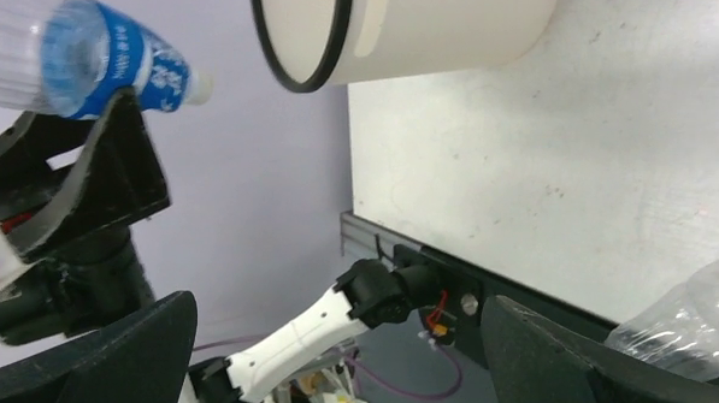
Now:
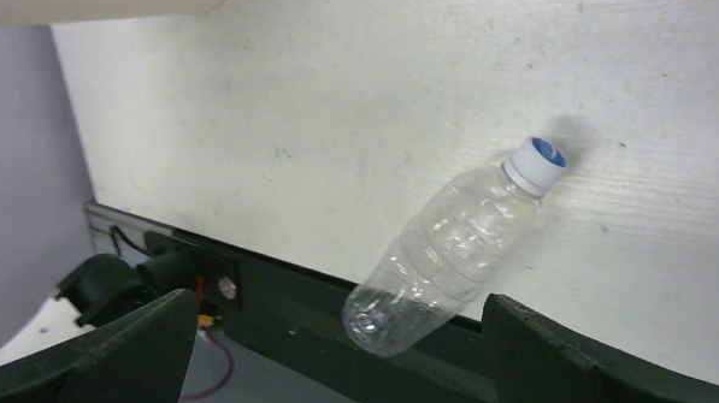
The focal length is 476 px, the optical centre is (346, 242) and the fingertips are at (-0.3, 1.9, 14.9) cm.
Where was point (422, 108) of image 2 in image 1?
out of view
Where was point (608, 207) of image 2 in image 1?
out of view
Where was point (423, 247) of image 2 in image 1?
[716, 296]
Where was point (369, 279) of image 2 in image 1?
[637, 318]
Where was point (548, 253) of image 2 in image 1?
out of view
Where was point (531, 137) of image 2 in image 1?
out of view
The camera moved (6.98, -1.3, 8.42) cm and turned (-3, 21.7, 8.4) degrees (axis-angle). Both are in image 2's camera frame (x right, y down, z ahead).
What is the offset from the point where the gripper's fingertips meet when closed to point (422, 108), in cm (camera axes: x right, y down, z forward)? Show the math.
Same point in image 1: out of view, so can't triangulate
Estimated depth ≈ 34.6 cm
Right of the camera = (x - centre x) × depth / focal length = (422 - 346) × 34.6 / 476 = 5.5 cm
Down from the camera = (y - centre y) × depth / focal length = (108 - 242) × 34.6 / 476 = -9.7 cm
Offset = (right, down, depth) - fingertips = (5.5, -9.7, 34.6) - (-0.3, 1.9, 14.9) = (5.8, -11.6, 19.7) cm
If I closed now, would that point be between the fingertips? no
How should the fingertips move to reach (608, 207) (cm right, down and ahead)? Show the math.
Same point in image 1: out of view, so can't triangulate
Estimated depth ≈ 28.9 cm
Right of the camera ≈ 16.1 cm
Down from the camera ≈ -2.2 cm
Offset = (right, down, depth) - fingertips = (16.1, -2.2, 28.9) - (-0.3, 1.9, 14.9) = (16.4, -4.1, 14.0) cm
If I closed now, would that point be between the fingertips? no
